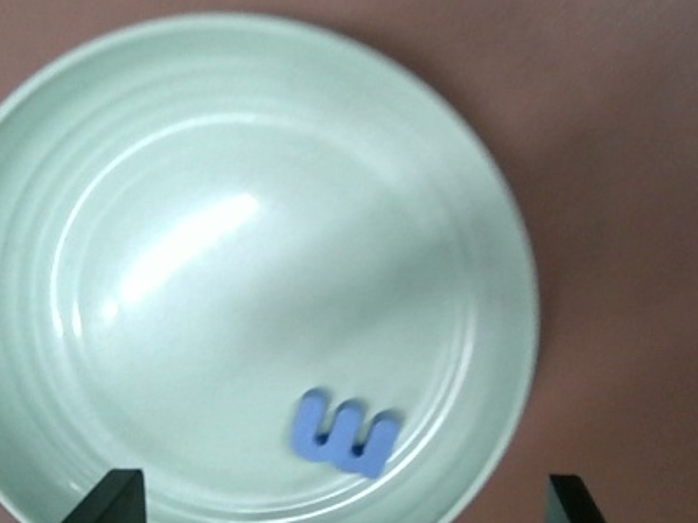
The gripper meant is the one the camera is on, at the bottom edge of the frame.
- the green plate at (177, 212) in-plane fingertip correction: 64 mm to the left; 69 mm up
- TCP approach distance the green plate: 79 mm
